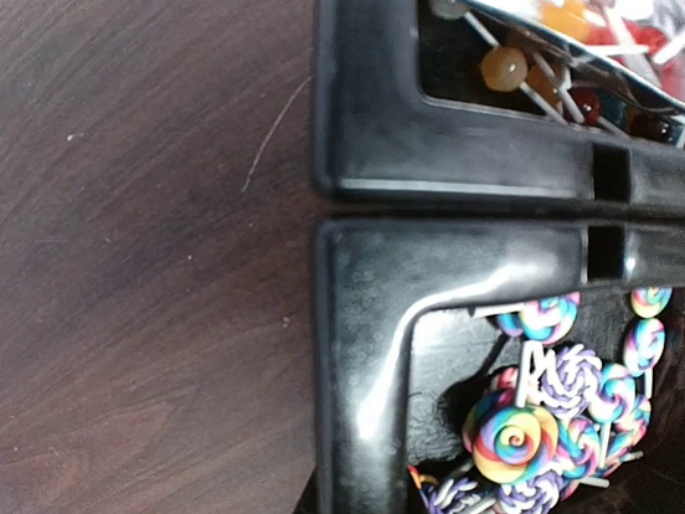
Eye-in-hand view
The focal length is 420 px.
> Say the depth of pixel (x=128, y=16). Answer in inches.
6.4
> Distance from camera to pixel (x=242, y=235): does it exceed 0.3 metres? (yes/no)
no
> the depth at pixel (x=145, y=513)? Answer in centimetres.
19.0
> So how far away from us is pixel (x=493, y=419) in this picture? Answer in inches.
4.3
